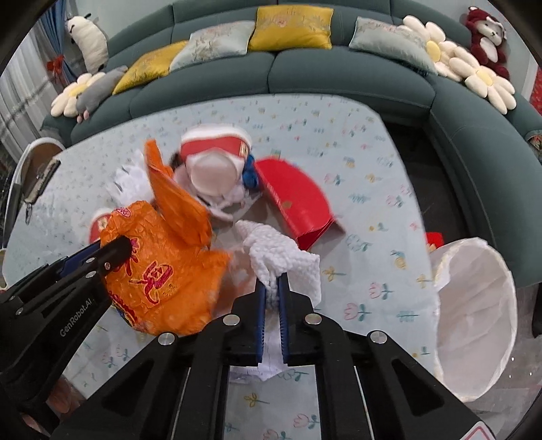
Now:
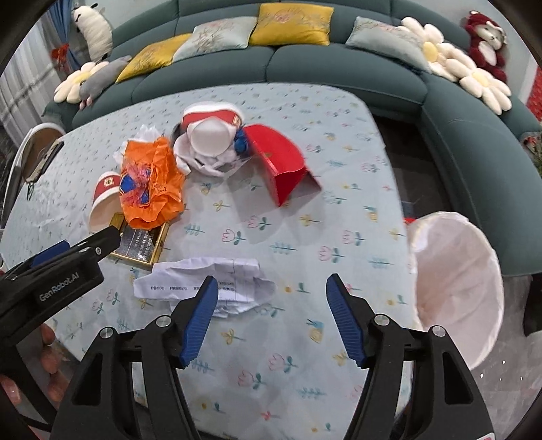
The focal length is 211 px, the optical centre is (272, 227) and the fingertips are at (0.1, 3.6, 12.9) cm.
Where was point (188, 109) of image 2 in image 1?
[186, 134]
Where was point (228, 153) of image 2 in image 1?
[235, 190]
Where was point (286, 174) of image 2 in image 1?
[310, 233]
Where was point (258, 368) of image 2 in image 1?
[282, 427]
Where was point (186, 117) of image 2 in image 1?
[185, 146]
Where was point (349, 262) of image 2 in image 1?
[376, 318]
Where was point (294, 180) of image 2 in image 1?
[318, 233]
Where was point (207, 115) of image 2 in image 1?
[209, 144]
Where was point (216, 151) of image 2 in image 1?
[222, 189]
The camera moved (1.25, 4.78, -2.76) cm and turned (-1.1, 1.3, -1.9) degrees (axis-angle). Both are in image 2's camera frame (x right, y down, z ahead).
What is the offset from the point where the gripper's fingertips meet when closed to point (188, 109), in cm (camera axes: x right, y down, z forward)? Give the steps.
Same point in image 1: (186, 134)
Lens distortion: too large to triangulate
Estimated depth ~ 25.1 cm
Right of the camera ~ -12.1 cm
Down from the camera ~ -17.0 cm
From the fingertips = (right, down, depth) - fingertips = (-12.1, -17.0, 25.1) - (0.1, 3.6, 12.9) = (-12.2, -20.6, 12.2) cm
Between the fingers? no
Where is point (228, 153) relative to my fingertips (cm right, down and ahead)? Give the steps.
Same point in image 1: (235, 190)
Lens distortion: too large to triangulate
Estimated depth ~ 25.0 cm
Right of the camera ~ -5.6 cm
Down from the camera ~ -9.3 cm
From the fingertips = (right, down, depth) - fingertips = (-5.6, -9.3, 25.0) - (0.1, 3.6, 12.9) = (-5.7, -12.9, 12.1) cm
Between the fingers? no
